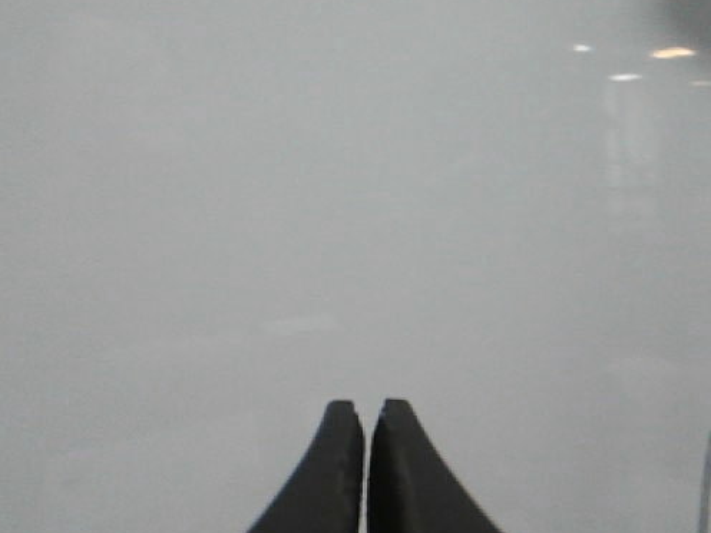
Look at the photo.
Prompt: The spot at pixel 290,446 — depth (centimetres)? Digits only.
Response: 24.4

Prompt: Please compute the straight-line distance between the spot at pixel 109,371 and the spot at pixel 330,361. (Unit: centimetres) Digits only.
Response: 7.2

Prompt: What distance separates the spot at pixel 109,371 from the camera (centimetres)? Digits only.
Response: 21.2

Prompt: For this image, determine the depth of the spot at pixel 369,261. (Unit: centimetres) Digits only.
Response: 25.5

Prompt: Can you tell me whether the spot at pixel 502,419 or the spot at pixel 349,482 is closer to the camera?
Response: spot at pixel 349,482

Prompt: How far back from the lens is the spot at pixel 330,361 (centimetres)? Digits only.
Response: 24.5

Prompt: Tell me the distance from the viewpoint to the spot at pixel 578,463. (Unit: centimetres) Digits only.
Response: 30.3

